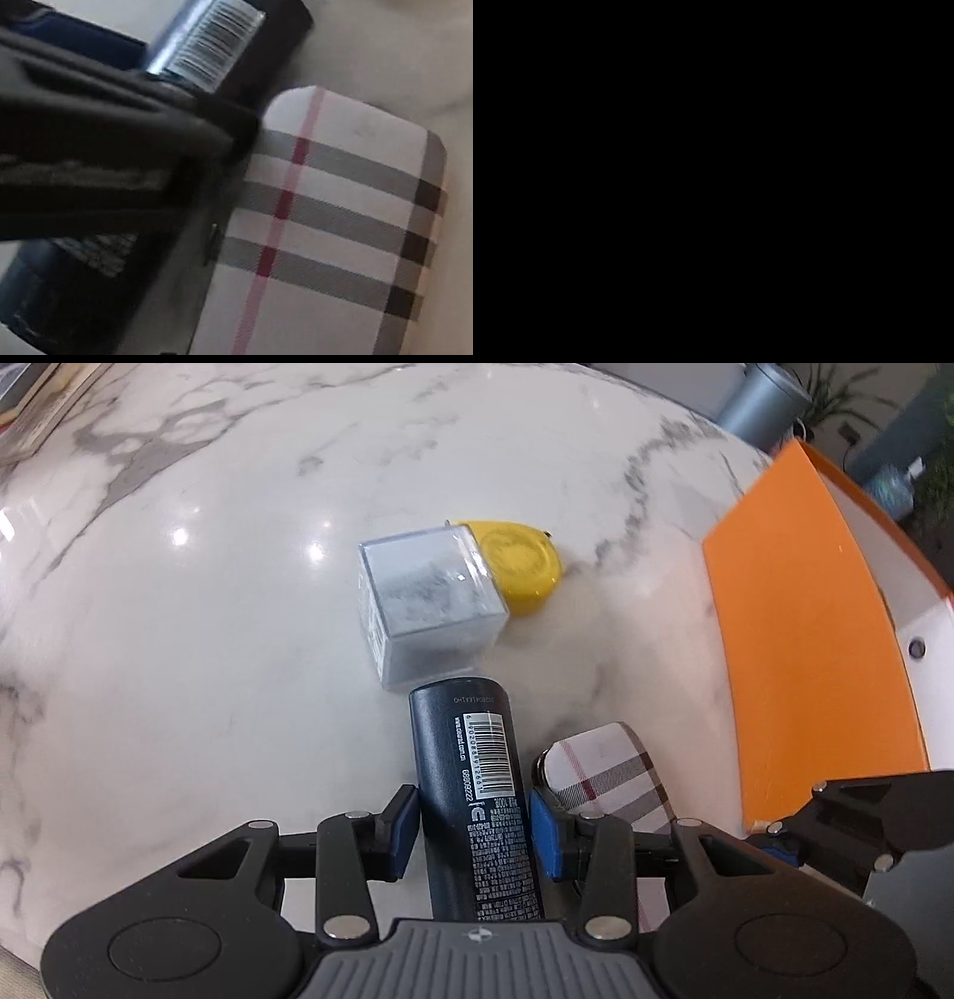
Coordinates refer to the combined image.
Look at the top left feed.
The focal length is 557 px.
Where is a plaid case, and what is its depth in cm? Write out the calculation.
Pixel: (325, 273)
Opposite edges: (218, 250), (418, 309)
Size in the image = √((418 − 218)² + (309 − 250)²) = 209 px
Physical size ≈ 5.0 cm
Depth = focal length × physical size / size in the image = 557 × 5.0 / 209 = 13.3 cm
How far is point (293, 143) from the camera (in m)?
0.137
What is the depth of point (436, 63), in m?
0.175
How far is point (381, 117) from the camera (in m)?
0.133
